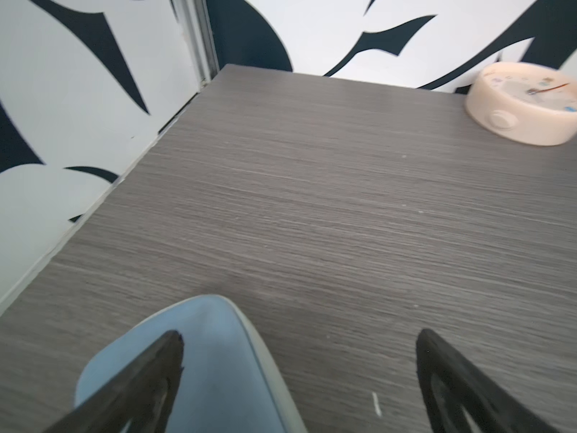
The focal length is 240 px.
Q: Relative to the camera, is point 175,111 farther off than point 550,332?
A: yes
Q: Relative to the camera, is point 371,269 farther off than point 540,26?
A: no
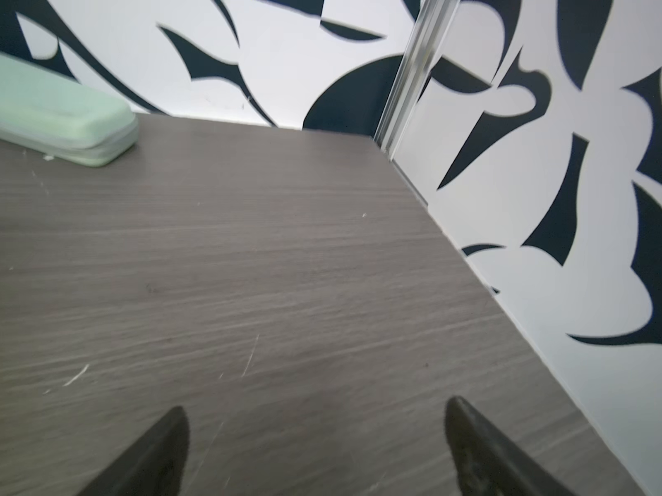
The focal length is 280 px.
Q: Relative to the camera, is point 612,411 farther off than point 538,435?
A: yes
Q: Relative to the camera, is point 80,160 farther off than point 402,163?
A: no
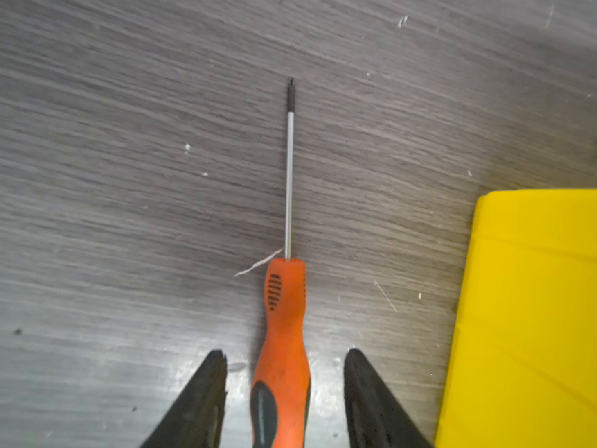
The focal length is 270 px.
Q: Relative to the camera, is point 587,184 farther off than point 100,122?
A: yes
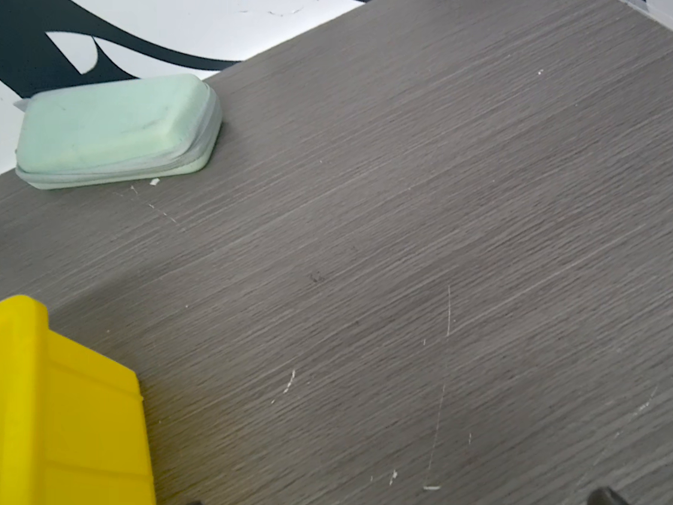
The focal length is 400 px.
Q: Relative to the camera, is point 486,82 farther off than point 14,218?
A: no
